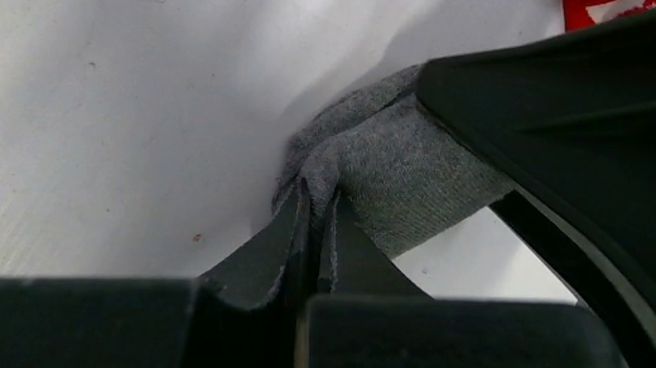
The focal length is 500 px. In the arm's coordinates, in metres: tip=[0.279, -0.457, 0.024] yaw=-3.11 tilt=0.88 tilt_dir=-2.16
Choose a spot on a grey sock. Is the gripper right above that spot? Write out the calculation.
Grey sock: at (409, 174)
Where the gripper would land: (298, 184)
Gap right in the image ≈ 0.015 m
Gap up in the image ≈ 0.010 m
Image right, in the arm's axes = (cos(yaw), sin(yaw)) = (cos(-3.11), sin(-3.11)) = (-1.000, -0.032)
Image up, in the arm's axes = (-sin(yaw), cos(yaw)) = (0.032, -1.000)
Move = gap right * image right + gap up * image up = 0.015 * (-1.000, -0.032) + 0.010 * (0.032, -1.000) = (-0.015, -0.010) m
Goal = tip + move = (0.279, -0.457) + (-0.015, -0.010) = (0.264, -0.467) m
Distance to move = sqrt((-0.015)^2 + (-0.010)^2) = 0.018 m
Lined up (within 0.02 m)? 0.018 < 0.02, so yes
